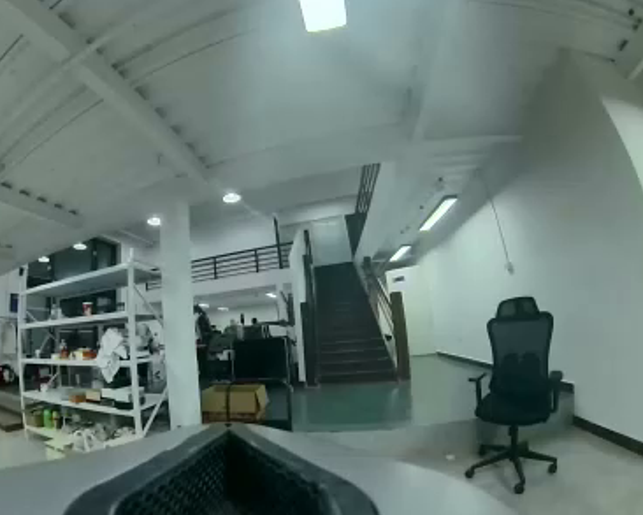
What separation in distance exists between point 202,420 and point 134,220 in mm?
2460

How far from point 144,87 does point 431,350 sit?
21.511 feet

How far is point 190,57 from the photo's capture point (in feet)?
4.49

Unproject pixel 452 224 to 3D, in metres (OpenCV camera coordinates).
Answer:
(2.196, -0.575, 4.587)

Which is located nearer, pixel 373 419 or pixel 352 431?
pixel 352 431

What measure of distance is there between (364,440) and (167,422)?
196.8cm

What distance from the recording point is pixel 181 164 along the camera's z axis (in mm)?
2094

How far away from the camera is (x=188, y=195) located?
251.1cm

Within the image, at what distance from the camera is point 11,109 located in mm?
949

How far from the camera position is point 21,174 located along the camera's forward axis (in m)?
1.49

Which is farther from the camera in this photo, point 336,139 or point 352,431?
point 336,139

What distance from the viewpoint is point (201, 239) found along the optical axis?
8.81 m

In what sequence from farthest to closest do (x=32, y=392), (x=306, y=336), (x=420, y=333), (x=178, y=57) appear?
(x=420, y=333), (x=306, y=336), (x=32, y=392), (x=178, y=57)

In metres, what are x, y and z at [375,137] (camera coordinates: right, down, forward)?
(0.533, -1.104, 2.523)

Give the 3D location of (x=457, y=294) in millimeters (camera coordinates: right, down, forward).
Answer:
(2387, 578, 4689)

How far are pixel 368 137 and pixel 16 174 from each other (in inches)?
136.30

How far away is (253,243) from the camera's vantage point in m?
8.92

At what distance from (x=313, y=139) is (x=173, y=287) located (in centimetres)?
196.6

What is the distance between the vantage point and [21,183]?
1573 mm

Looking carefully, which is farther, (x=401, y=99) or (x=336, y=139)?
(x=336, y=139)

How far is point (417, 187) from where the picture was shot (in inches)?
146.97

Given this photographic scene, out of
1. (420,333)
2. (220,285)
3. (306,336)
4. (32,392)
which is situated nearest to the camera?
(32,392)

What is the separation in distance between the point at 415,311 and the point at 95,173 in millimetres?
6305
